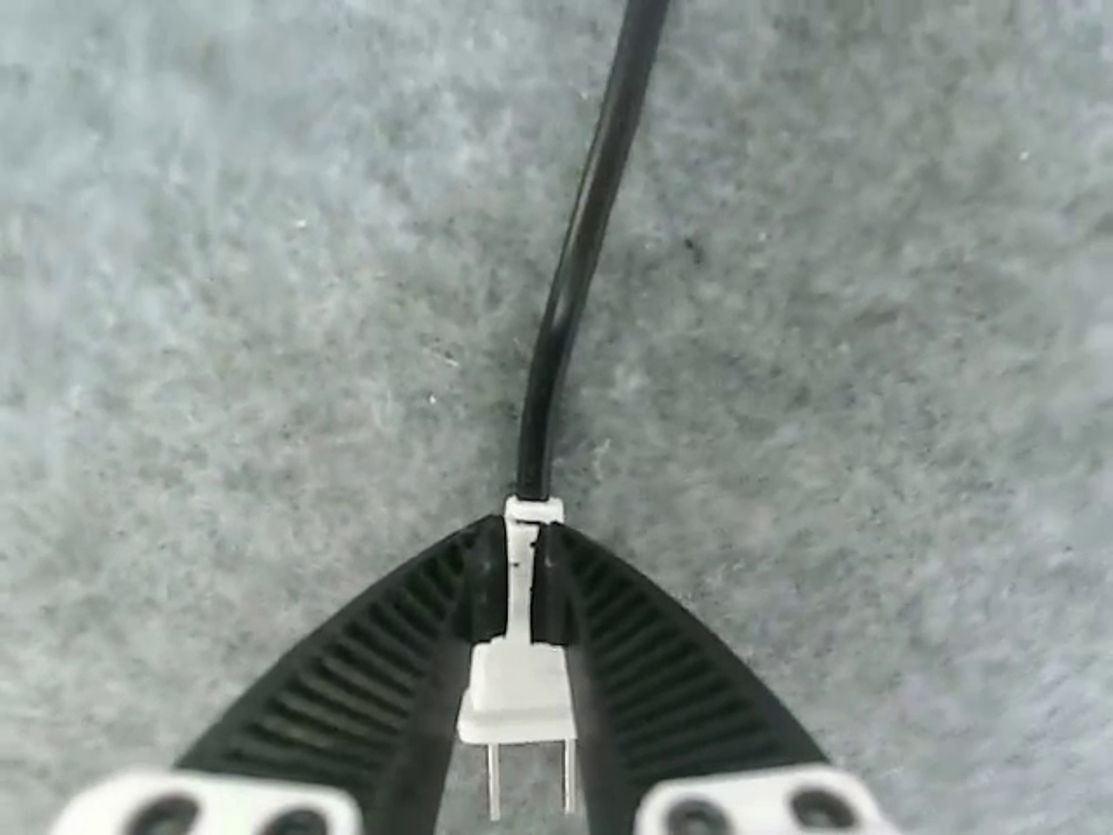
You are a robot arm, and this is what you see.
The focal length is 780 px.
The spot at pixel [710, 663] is 4.0 cm above the floor.
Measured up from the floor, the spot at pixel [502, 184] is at 0.0 cm.
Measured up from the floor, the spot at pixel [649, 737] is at 5.0 cm.
